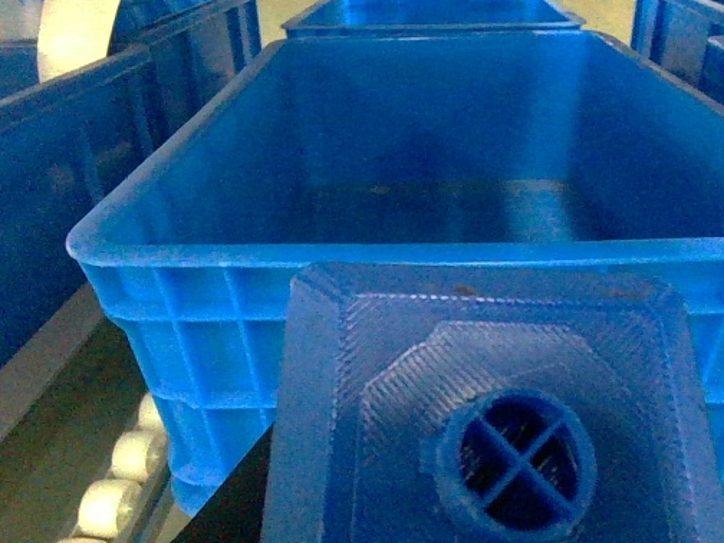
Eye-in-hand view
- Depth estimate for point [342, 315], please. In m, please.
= 0.063
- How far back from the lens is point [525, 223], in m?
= 0.547
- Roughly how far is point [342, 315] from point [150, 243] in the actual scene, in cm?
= 22.7
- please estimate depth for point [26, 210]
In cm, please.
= 42.4
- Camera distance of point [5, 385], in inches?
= 14.9
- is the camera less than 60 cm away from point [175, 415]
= yes
